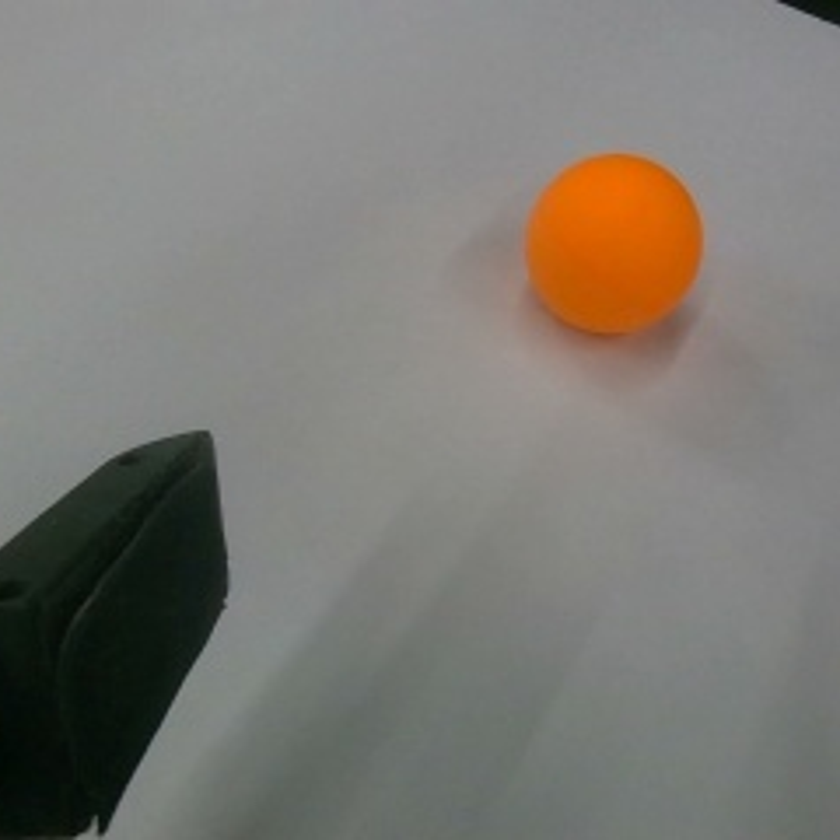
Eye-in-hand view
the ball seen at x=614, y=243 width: 4 centimetres
